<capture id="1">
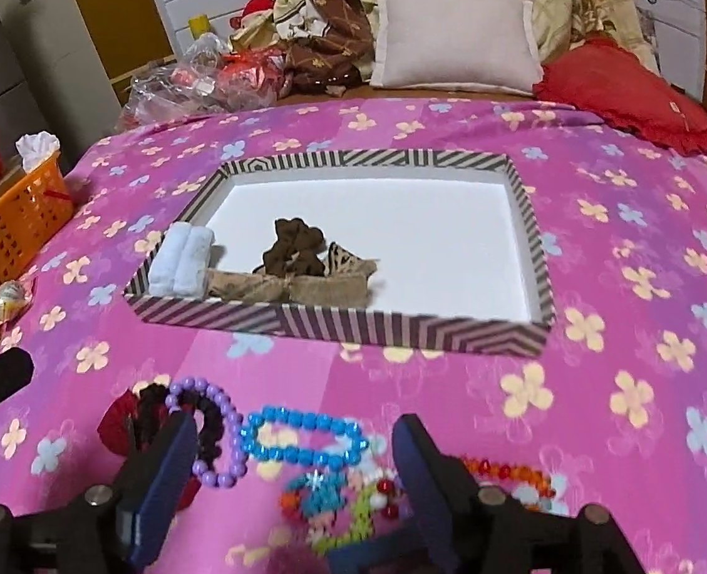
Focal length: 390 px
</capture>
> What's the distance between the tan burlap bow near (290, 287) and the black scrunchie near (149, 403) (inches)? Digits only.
5.0
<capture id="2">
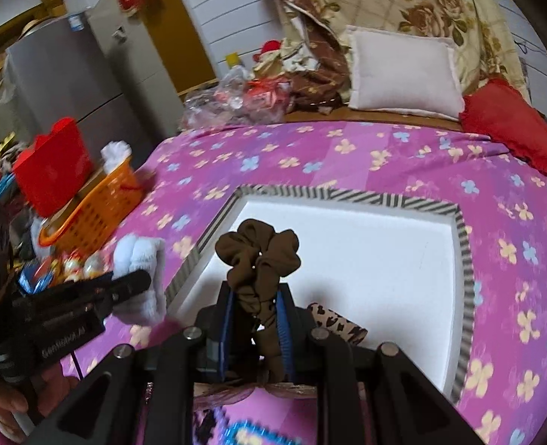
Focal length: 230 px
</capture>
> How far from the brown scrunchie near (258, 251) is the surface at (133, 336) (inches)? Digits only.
10.5
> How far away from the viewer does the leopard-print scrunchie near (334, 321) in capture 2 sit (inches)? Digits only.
5.2
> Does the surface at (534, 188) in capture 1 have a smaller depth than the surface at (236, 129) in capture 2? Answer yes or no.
yes
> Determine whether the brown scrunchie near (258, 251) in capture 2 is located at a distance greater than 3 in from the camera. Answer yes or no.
yes
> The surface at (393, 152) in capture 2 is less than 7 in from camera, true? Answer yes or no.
no
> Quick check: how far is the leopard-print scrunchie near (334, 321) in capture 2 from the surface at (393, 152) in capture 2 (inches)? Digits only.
14.0
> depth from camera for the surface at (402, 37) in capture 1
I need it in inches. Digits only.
30.2
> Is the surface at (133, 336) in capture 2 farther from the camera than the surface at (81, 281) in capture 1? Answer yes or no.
no
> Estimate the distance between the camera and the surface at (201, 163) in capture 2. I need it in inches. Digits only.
22.4
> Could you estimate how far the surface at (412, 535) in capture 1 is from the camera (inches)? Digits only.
5.8
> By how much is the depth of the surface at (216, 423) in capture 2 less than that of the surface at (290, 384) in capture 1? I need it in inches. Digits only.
3.6
